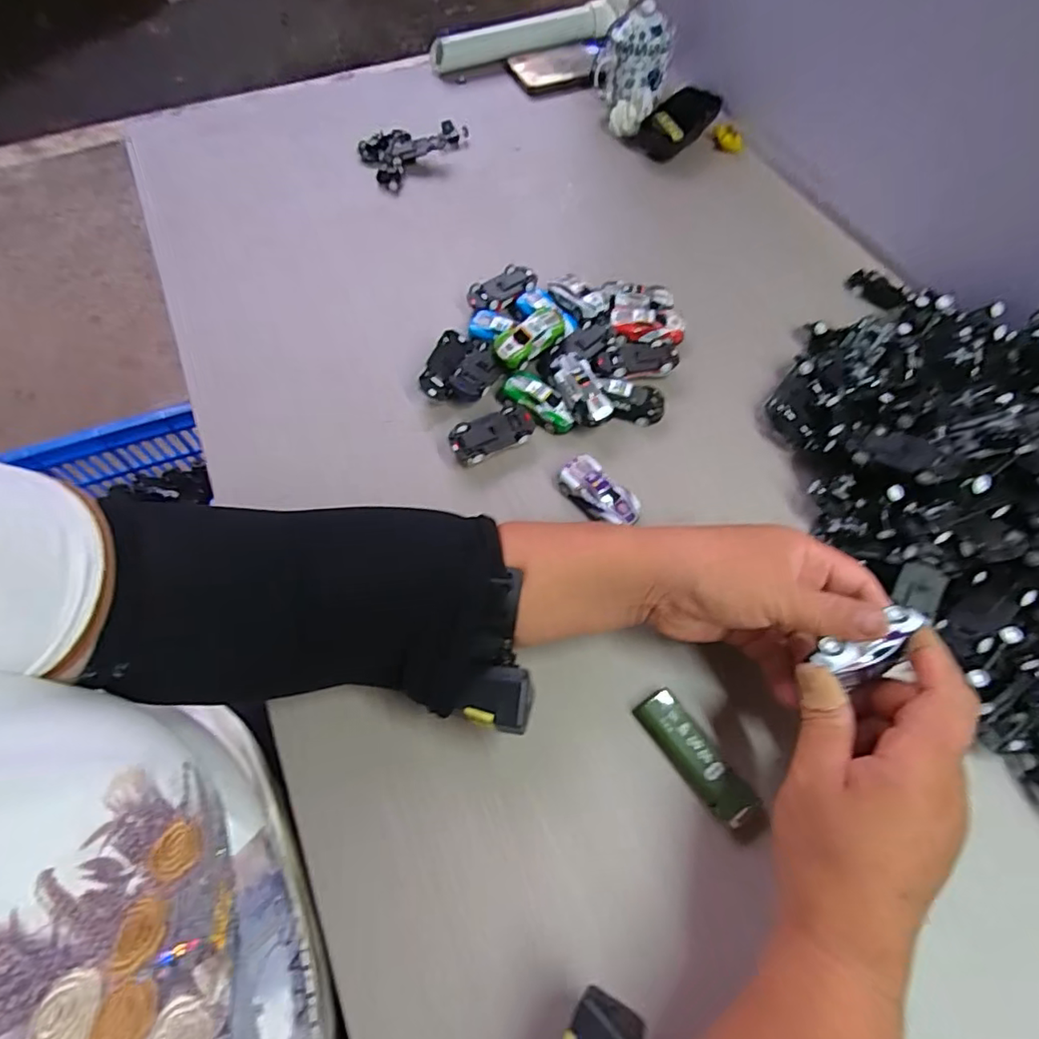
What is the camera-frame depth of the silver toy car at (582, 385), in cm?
43.8
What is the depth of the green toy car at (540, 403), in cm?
44.4
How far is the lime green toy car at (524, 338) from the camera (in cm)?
45.8
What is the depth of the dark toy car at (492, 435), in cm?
43.2
